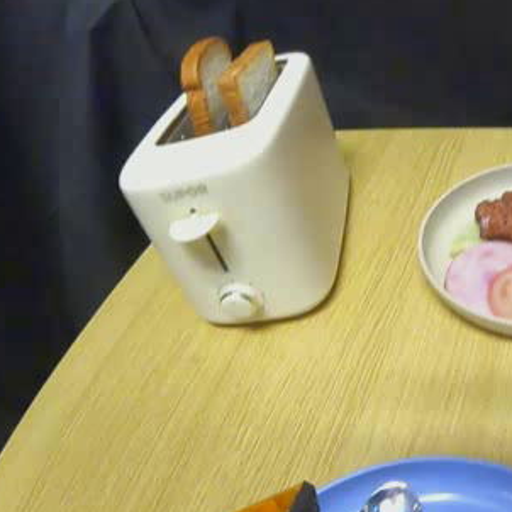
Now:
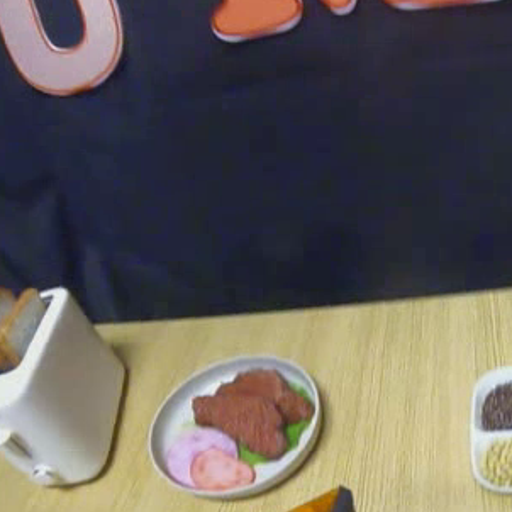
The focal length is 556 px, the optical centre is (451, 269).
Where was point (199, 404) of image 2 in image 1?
[487, 211]
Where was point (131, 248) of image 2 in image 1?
[333, 60]
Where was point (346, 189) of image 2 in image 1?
out of view
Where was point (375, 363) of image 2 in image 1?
out of view
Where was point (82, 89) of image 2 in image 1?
out of view
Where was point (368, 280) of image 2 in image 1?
out of view
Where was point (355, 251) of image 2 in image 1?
out of view
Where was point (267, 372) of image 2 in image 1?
out of view
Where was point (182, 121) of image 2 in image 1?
out of view
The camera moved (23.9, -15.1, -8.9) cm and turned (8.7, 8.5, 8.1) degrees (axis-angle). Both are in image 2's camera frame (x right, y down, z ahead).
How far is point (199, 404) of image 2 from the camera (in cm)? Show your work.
In image 1: (487, 211)
Lens distortion: too large to triangulate
Depth ≈ 55.0 cm
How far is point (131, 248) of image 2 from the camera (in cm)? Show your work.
In image 1: (333, 60)
Lens distortion: too large to triangulate
Depth ≈ 81.3 cm
